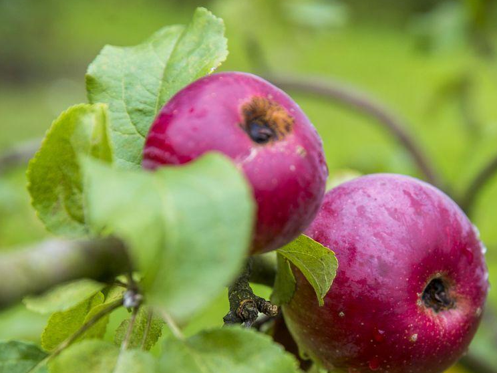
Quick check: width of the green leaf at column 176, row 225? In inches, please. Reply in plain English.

Looks like 1.5 inches.

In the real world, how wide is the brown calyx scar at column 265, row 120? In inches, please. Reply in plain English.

I'd say 0.6 inches.

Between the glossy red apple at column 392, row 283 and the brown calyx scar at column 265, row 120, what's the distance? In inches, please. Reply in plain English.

3.0 inches or so.

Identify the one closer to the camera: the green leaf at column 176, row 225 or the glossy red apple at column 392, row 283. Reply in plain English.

It looks like the green leaf is nearer.

